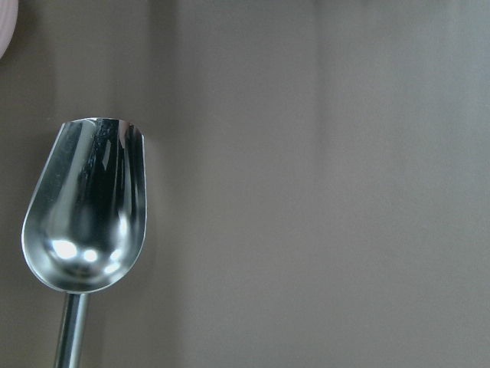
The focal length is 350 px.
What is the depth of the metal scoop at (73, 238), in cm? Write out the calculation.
Actual span ~ 9.7 cm
Edges: (24, 221), (135, 260)
Span in the image = sqrt((135 - 24)**2 + (260 - 221)**2) = 118 px
Distance from the camera = focal length * actual span / span in the image = 350 * 9.7 / 118 = 28.8 cm
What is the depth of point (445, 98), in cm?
33.2
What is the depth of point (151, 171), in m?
0.327
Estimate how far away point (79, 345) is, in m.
0.289
